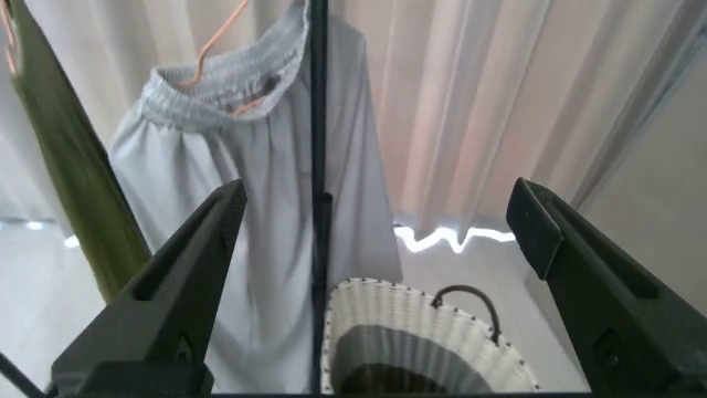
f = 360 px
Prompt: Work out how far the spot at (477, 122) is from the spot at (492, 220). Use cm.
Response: 50.6 cm.

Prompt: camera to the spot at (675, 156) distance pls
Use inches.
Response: 38.6 in.

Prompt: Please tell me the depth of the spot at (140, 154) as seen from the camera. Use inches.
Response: 15.3 in.

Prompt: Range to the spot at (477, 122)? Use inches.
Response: 50.4 in.

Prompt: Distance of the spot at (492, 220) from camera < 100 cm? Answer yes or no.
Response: No.

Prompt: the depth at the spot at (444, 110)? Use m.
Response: 1.214 m.

